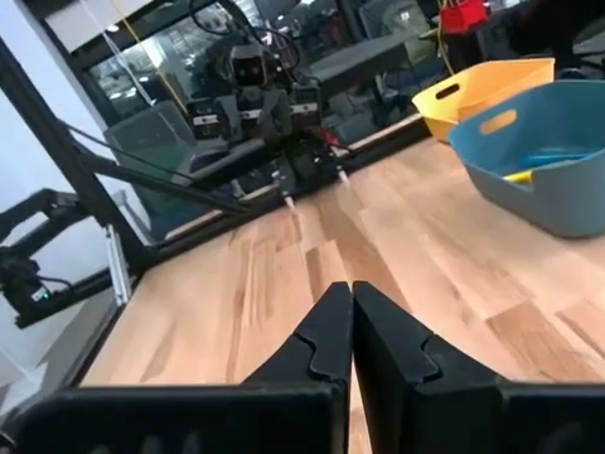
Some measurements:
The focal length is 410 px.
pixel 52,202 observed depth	854 millimetres.
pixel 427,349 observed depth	67 millimetres.
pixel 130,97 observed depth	3191 millimetres.
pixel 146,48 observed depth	3228 millimetres.
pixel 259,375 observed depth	62 millimetres.
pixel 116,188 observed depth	772 millimetres.
